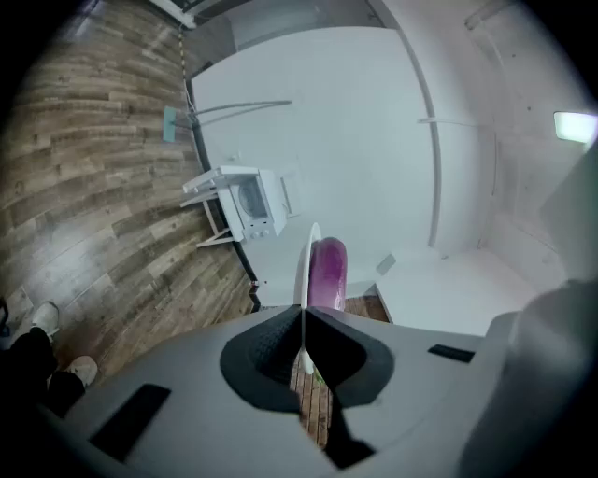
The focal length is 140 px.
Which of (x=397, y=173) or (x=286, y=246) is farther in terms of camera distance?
(x=286, y=246)

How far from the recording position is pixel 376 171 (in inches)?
38.11

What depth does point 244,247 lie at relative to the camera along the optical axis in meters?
1.399

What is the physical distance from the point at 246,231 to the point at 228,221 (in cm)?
14.6

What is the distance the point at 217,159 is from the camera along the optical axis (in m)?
1.039

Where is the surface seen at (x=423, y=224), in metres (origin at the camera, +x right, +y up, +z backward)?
(1.183, 0.130, -1.087)

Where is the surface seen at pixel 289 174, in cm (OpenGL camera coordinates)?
(-8.5, 50.7, -105.2)

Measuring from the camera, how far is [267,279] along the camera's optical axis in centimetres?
154.8

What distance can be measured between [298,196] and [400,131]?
98.9 centimetres

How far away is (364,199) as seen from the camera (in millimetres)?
1073

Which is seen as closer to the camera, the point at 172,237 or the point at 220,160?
the point at 172,237

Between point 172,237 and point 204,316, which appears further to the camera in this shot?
point 204,316

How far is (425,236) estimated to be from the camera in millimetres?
1132

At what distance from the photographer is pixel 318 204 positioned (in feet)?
3.730

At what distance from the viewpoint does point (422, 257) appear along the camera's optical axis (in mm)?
1179

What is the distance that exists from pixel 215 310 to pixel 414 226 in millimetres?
1927

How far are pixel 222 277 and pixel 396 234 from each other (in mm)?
1665
